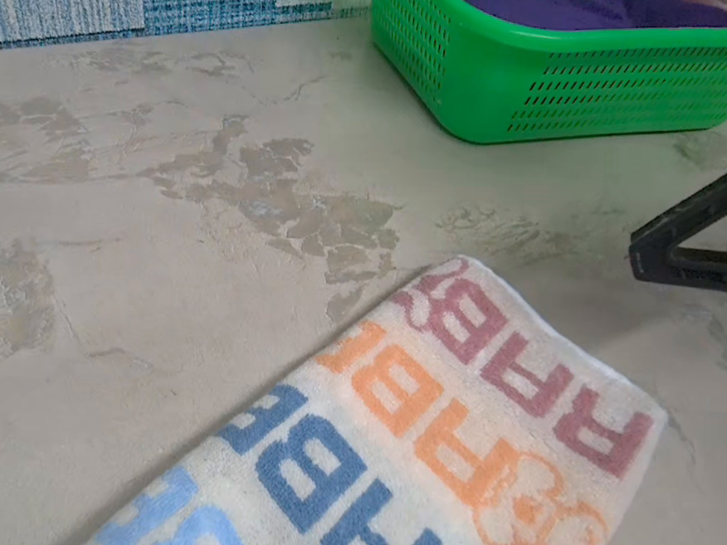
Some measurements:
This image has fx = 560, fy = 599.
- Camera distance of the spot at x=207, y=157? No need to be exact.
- approximately 40 centimeters
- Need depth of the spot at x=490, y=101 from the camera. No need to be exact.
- approximately 44 centimeters
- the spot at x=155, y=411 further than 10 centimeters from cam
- yes
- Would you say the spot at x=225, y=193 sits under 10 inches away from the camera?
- no
